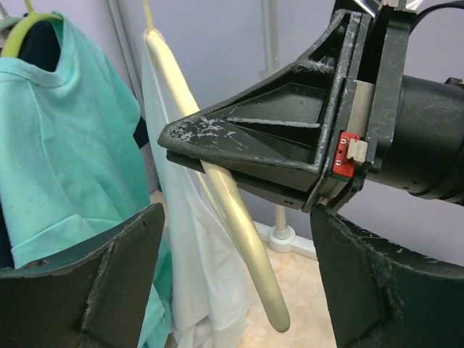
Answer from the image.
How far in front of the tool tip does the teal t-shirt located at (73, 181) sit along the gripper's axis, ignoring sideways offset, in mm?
73mm
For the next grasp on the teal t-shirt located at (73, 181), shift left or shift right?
left
